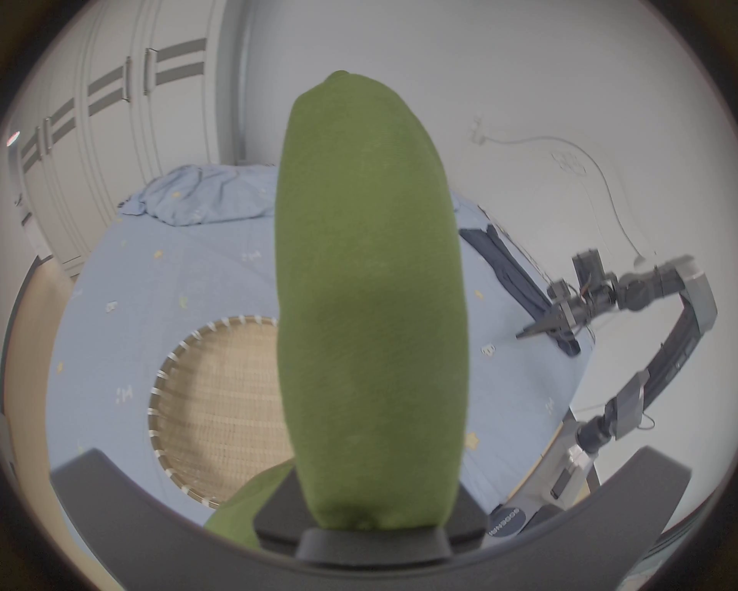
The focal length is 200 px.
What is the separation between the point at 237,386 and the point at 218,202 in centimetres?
59.9

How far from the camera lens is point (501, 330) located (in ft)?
1.70

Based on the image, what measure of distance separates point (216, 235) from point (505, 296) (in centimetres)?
96.9

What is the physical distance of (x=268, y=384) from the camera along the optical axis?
29.7cm

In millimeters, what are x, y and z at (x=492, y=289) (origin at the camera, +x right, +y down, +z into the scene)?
(439, -25, 635)

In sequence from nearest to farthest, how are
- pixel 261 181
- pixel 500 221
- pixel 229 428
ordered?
pixel 229 428, pixel 261 181, pixel 500 221

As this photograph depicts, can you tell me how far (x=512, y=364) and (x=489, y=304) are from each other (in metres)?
0.21

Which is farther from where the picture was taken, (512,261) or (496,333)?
(512,261)

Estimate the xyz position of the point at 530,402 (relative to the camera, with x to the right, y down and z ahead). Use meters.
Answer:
(0.416, 0.274, 0.383)

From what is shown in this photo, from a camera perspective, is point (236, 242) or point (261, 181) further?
point (261, 181)

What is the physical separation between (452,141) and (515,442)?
178.9 cm

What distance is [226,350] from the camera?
29.2cm

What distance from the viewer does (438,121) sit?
125.1 cm

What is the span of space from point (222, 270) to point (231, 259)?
0.137 feet

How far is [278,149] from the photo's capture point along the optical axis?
1.19 m

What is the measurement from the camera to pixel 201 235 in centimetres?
46.9

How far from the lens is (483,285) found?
2.082 ft

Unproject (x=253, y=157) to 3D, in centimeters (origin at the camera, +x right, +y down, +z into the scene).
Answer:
(-86.1, -102.9, 116.3)

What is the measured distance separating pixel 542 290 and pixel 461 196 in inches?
32.63

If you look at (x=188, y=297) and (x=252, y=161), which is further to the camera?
(x=252, y=161)

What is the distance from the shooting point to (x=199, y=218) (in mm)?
483

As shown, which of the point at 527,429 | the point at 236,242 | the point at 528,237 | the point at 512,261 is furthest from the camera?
the point at 528,237

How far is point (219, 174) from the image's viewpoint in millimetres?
604
